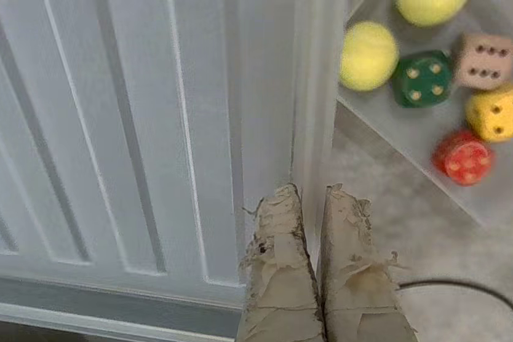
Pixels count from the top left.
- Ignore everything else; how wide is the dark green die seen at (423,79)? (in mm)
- 58 mm
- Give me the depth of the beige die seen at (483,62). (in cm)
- 37.8 cm
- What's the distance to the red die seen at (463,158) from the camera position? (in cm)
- 41.9 cm
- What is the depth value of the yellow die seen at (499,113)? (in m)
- 0.396 m
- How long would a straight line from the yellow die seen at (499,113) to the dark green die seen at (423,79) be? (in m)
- 0.088 m
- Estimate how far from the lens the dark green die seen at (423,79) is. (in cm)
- 38.6 cm
